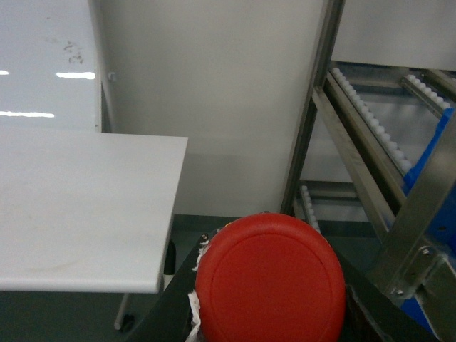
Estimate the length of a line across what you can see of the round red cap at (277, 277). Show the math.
Real size ≈ 3.6 cm
Edges: (197, 277), (343, 277)
Apparent size = 343 − 197 = 146 px
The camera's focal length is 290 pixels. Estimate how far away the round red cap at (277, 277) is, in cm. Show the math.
Depth = focal length × real size / apparent size = 290 × 3.6 / 146 = 7.2 cm
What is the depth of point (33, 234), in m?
0.50
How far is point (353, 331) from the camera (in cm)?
6.7
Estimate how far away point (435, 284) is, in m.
0.45
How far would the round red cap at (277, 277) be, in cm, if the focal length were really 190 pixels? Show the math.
Depth = focal length × real size / apparent size = 190 × 3.6 / 146 = 4.7 cm
